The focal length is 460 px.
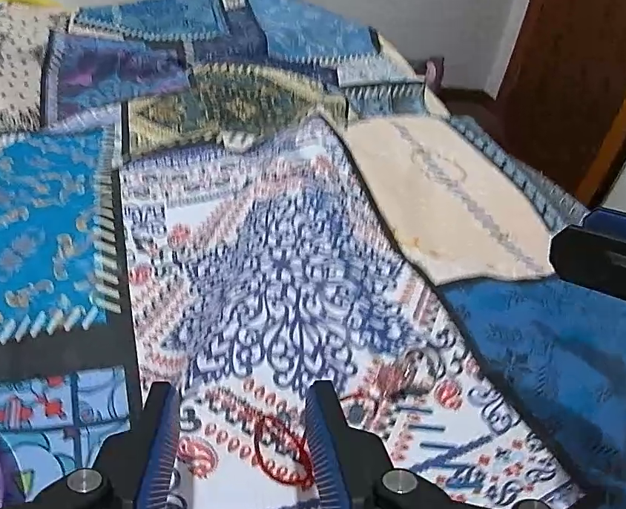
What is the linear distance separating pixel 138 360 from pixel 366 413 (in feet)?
0.376

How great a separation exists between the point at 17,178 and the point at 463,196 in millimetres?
352

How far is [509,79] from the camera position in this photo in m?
1.974

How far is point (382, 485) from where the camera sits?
0.078m

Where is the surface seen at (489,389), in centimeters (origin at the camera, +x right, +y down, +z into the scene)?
(8.0, 5.8, 18.5)

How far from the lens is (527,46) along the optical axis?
1.802 metres

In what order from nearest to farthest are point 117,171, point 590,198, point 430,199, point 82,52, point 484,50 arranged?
1. point 117,171
2. point 430,199
3. point 82,52
4. point 590,198
5. point 484,50

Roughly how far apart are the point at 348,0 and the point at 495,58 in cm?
93.7

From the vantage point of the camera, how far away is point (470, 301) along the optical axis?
0.226 m

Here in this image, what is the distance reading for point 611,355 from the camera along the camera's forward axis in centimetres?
20.6

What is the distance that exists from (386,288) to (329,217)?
0.050 metres

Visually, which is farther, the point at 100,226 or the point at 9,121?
the point at 9,121

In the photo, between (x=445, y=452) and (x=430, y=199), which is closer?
(x=445, y=452)

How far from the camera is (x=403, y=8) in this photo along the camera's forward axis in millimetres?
1631

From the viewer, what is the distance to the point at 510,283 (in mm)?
247

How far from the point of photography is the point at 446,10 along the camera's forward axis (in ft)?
5.613

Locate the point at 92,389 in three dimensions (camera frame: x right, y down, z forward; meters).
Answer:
(-0.104, 0.065, 0.193)
